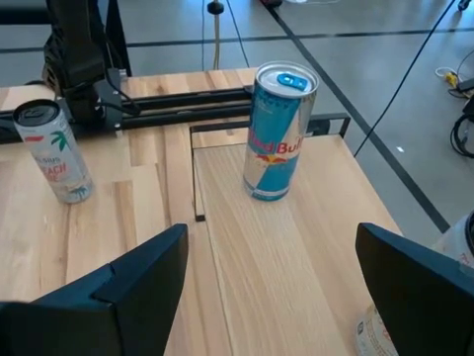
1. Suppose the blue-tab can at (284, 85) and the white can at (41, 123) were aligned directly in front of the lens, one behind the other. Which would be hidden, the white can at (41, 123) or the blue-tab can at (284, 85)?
The white can
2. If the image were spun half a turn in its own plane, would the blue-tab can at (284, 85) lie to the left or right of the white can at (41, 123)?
Left
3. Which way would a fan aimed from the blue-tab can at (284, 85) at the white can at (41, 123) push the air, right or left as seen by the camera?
Left
